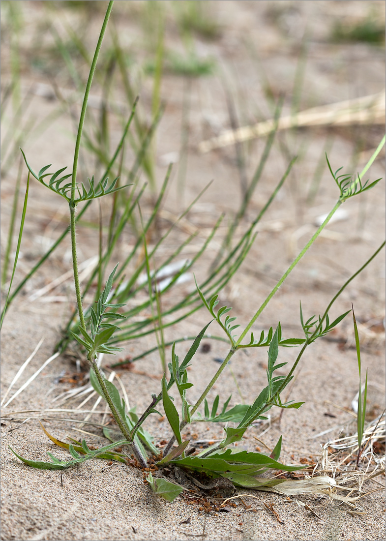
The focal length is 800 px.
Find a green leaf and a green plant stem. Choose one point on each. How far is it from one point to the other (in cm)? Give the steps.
Green leaf: pixel (233, 463), depth ≈ 50.1 cm
Green plant stem: pixel (288, 271), depth ≈ 47.5 cm
Difference in the image plane ≈ 12.5 cm
Depth difference = 50.1 - 47.5 = 2.6 cm
Straight-line distance = √(difference in the image plane² + depth difference²) = √(12.5² + 2.6²) = 12.8 cm
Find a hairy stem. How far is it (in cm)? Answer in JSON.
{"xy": [118, 416], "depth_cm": 48.3}
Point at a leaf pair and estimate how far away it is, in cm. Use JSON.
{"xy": [67, 187], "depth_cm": 43.1}
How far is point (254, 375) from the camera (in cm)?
64.7
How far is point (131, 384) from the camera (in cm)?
60.9
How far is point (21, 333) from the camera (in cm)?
63.8
